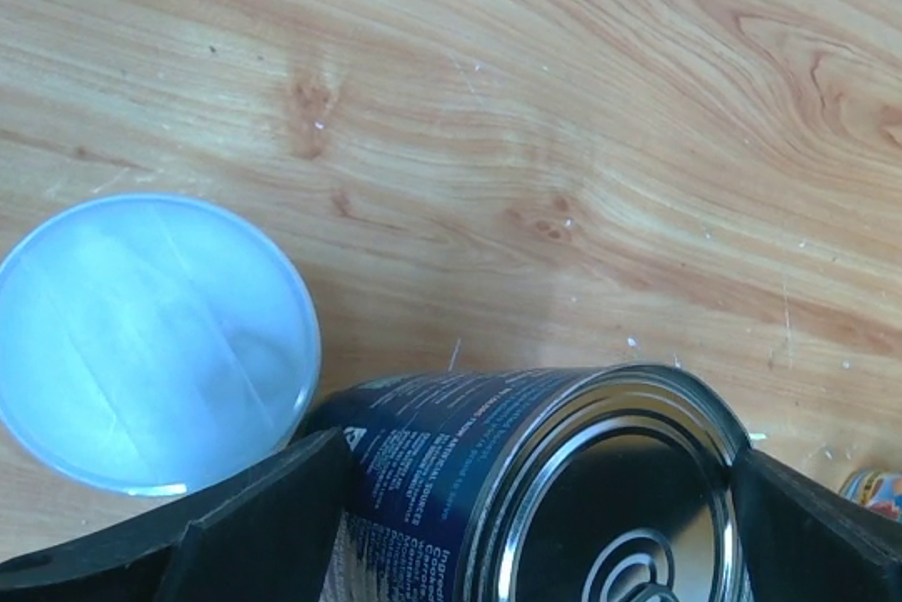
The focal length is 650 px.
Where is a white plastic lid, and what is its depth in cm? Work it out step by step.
Position in the image: (159, 337)
Endpoints: (159, 195), (159, 494)
Span in pixels = 494 - 195 = 299 px
Actual span: about 6.6 cm
Depth = focal length * actual span / span in pixels = 650 * 6.6 / 299 = 14.3 cm
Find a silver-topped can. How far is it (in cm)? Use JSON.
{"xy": [537, 564], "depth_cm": 12.1}
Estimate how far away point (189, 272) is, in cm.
14.4
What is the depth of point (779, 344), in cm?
27.4
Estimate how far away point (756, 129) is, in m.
0.266
